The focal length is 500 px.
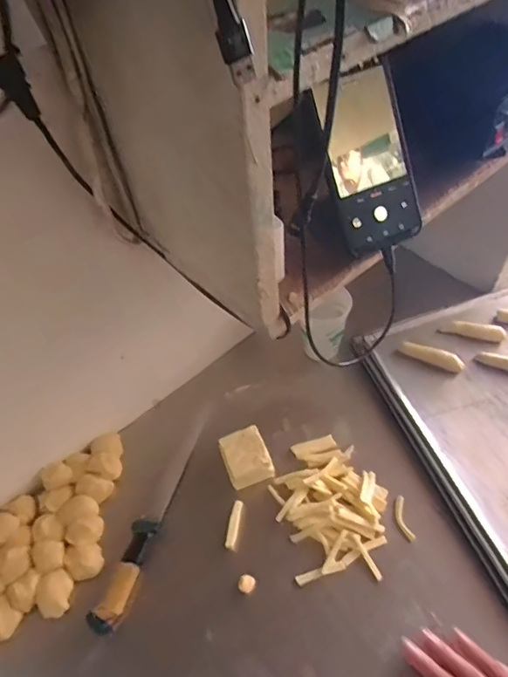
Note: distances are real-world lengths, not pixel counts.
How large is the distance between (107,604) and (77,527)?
0.338 feet

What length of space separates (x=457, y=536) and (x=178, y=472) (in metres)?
0.366

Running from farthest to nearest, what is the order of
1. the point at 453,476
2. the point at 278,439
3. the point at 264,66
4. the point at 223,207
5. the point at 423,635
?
the point at 278,439 → the point at 453,476 → the point at 423,635 → the point at 223,207 → the point at 264,66

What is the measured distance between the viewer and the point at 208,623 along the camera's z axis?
1.844 feet

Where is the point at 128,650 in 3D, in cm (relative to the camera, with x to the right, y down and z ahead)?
(-14.1, 35.1, 55.8)

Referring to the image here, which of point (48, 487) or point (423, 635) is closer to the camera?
point (423, 635)

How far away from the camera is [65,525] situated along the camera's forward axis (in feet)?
2.061

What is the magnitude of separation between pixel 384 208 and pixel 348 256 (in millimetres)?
53

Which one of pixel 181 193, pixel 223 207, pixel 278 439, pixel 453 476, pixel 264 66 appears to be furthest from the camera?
pixel 278 439

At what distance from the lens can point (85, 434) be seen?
74.2cm

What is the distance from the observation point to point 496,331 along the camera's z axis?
74.5cm

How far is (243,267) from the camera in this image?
0.382 m

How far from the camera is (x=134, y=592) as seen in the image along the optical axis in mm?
579

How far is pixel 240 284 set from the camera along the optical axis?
0.408 m

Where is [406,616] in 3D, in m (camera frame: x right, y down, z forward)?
(0.171, 0.313, 0.558)

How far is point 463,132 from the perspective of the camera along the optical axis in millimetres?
702

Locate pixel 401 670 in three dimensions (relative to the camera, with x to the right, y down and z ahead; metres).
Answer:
(0.156, 0.351, 0.525)

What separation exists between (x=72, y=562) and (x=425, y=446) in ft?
1.523

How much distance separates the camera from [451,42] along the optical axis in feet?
2.096

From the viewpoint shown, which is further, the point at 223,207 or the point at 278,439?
the point at 278,439

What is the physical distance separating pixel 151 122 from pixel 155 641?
0.538 metres

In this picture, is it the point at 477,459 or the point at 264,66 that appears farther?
the point at 477,459

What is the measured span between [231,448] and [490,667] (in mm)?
359
